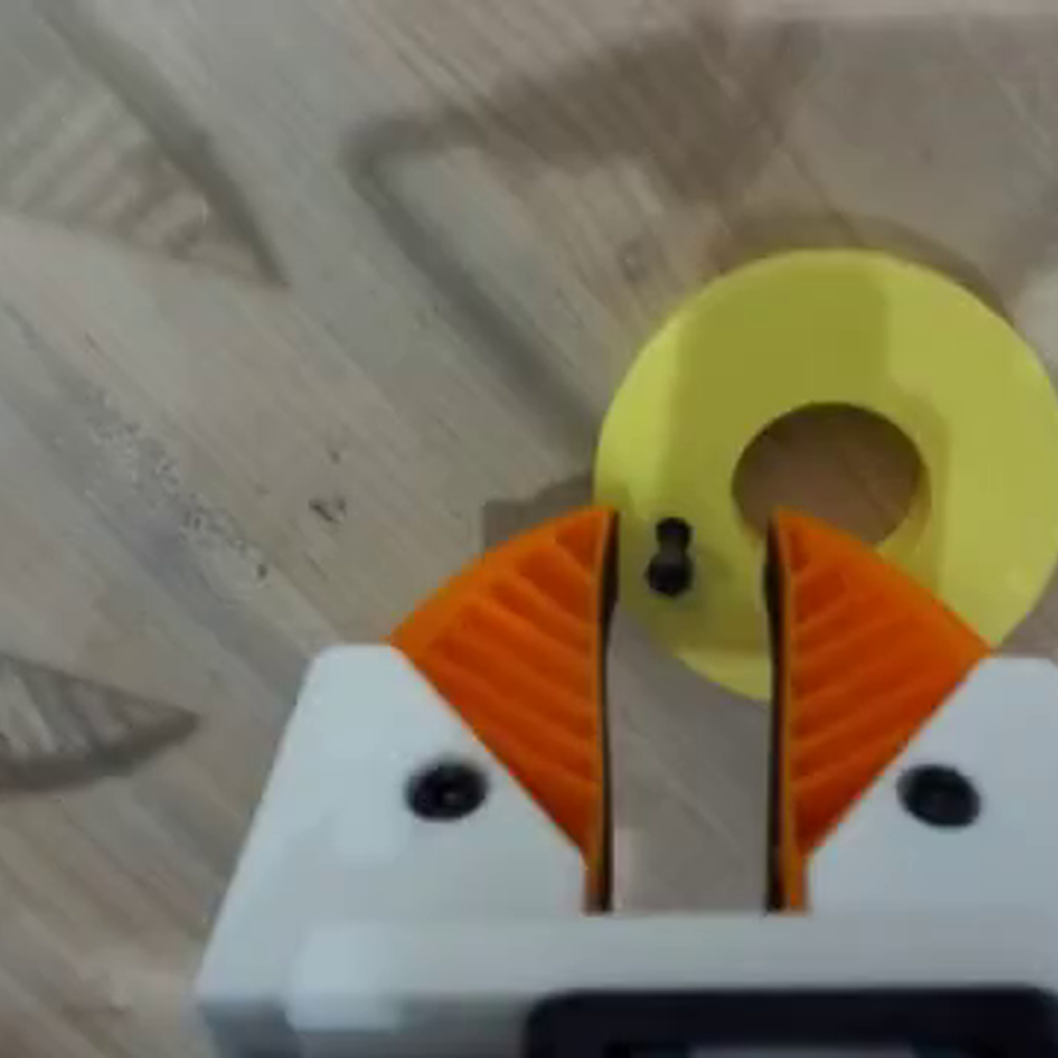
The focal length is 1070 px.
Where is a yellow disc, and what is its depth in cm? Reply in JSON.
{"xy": [944, 383], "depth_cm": 20.8}
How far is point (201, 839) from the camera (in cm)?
25.5
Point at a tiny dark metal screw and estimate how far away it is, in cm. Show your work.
Location: (671, 553)
Edge pixels: (662, 596), (683, 522)
Apparent span = √((683 − 662)² + (596 − 522)²) = 77 px
Physical span ≈ 1.5 cm
Depth = focal length × physical span / apparent span = 1070 × 1.5 / 77 = 20.8 cm
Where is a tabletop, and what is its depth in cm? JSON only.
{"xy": [60, 351], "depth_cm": 22.1}
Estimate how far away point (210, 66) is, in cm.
20.3
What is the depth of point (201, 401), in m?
0.222
